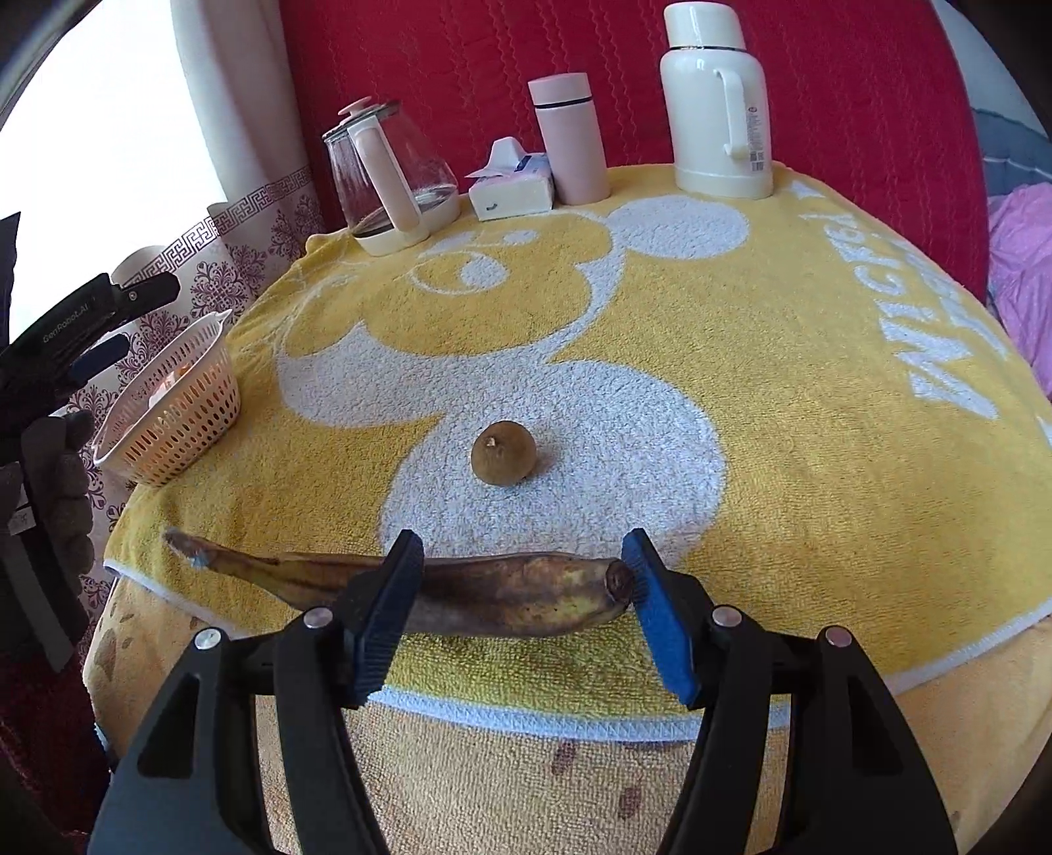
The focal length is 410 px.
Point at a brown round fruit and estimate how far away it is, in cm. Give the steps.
Location: (502, 454)
Endpoints: (480, 479), (529, 431)
Size in pixels = √((529 − 480)² + (479 − 431)²) = 69 px
Physical size ≈ 2.8 cm
Depth = focal length × physical size ÷ size in pixels = 410 × 2.8 ÷ 69 = 16.6 cm
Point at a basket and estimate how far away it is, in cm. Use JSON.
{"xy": [178, 408], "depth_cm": 21.5}
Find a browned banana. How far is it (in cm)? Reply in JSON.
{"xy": [500, 592], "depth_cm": 10.7}
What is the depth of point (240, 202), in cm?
58.9
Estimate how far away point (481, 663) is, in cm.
12.1
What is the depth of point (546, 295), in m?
0.274
